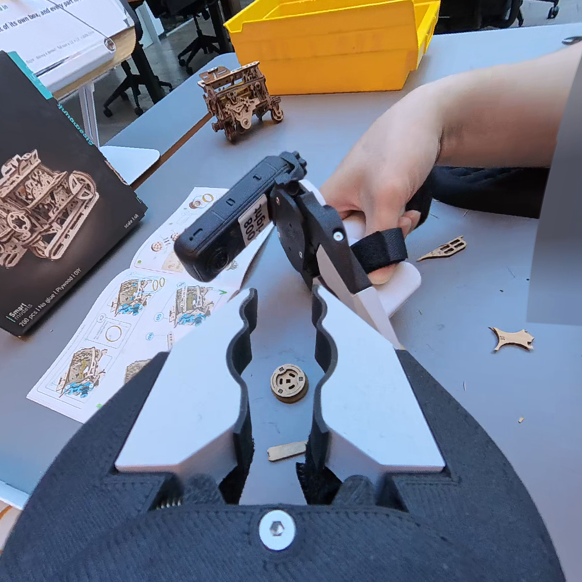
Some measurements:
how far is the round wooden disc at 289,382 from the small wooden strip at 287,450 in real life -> about 4.7 cm
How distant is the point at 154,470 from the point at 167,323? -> about 23.4 cm
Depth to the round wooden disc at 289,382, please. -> about 22.1 cm
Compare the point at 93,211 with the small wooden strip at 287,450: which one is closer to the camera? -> the small wooden strip at 287,450
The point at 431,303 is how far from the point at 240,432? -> about 22.2 cm
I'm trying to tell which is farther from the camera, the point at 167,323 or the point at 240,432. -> the point at 167,323
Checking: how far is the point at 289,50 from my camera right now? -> about 50.8 cm
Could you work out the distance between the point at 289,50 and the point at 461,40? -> about 31.4 cm
